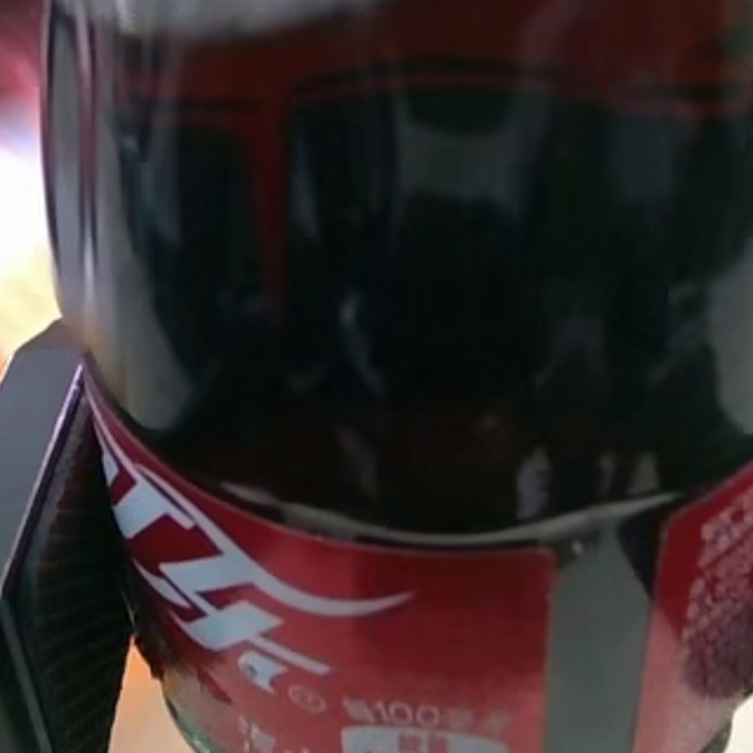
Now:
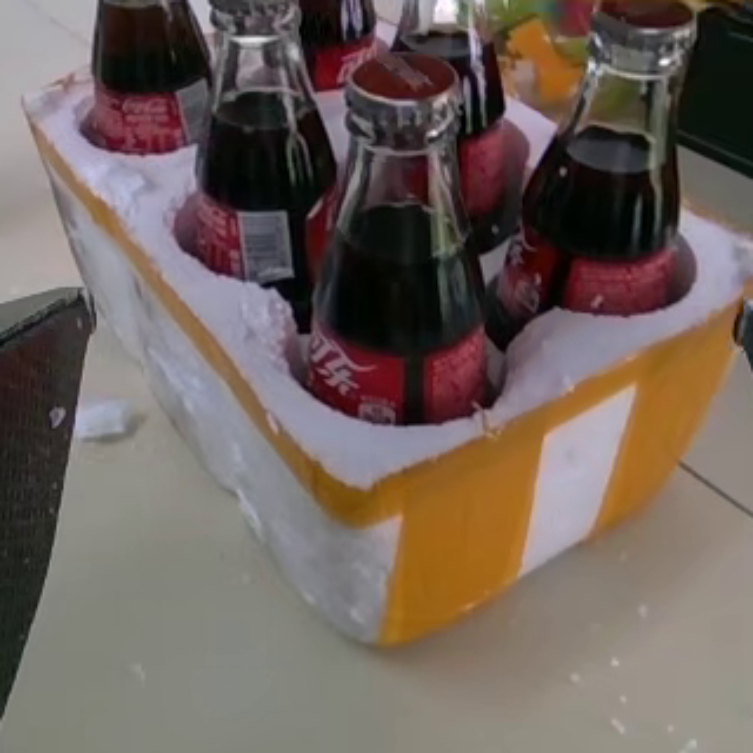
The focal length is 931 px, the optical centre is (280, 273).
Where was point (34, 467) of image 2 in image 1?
on the gripper
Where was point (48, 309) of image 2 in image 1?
on the gripper
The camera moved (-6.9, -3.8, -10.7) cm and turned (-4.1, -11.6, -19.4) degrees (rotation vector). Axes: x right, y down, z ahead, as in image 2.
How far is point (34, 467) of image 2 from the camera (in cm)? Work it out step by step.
Match in image 1: it moves with the camera, so can't triangulate
Depth: about 8.4 cm
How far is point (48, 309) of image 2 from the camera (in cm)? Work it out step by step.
Match in image 1: it moves with the camera, so can't triangulate
Depth: about 9.0 cm
